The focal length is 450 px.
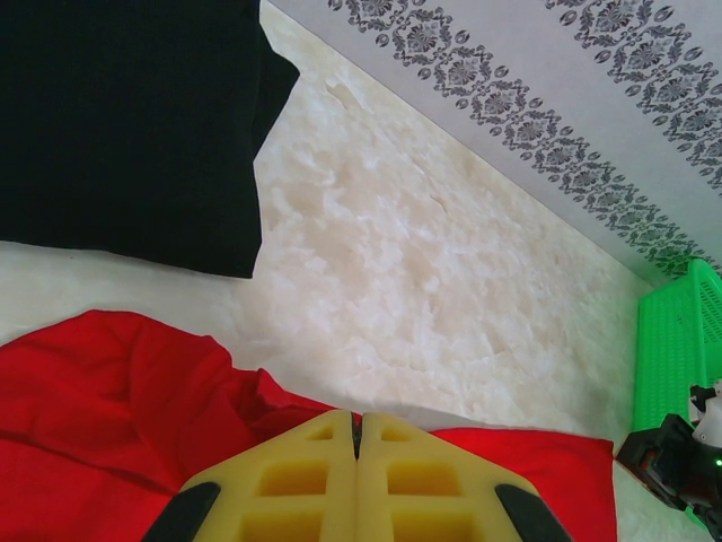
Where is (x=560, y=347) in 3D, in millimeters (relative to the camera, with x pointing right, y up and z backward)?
(257, -90, -549)

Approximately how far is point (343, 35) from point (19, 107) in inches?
12.99

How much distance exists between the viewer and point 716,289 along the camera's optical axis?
68.8 centimetres

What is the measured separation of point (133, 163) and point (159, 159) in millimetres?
15

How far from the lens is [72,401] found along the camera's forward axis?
0.239 meters

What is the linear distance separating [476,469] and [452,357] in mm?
374

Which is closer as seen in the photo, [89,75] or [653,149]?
[89,75]

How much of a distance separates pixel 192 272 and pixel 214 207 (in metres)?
0.055

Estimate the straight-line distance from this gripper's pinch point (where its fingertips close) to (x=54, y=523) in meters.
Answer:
0.212

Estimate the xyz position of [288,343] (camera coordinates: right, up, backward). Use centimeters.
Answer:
(-4.9, -5.2, -33.3)

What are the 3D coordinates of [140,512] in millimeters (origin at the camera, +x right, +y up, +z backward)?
(-116, -130, -240)

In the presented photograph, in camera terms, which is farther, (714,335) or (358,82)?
(714,335)

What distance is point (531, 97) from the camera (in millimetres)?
495

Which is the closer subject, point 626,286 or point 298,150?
point 298,150

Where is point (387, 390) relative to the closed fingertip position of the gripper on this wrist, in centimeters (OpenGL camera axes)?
(2.8, -6.2, -27.9)

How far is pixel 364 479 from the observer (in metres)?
0.066

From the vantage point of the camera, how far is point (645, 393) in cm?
59.6

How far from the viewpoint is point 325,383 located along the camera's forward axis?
0.340m

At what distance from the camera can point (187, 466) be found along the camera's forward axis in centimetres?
25.7

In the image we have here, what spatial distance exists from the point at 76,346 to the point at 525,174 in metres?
0.552

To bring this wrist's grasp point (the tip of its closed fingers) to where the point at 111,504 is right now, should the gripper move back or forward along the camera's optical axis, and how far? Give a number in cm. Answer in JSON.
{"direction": "forward", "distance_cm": 13.9}

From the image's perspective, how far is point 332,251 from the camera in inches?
15.21

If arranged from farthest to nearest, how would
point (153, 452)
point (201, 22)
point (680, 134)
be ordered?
point (680, 134)
point (201, 22)
point (153, 452)

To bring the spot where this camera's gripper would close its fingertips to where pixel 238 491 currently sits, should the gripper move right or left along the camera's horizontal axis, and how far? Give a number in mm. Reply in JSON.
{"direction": "left", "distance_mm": 17}

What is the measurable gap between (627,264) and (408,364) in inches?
21.61

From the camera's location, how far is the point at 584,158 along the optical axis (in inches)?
22.09

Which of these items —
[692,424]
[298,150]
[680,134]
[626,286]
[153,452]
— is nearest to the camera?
[153,452]
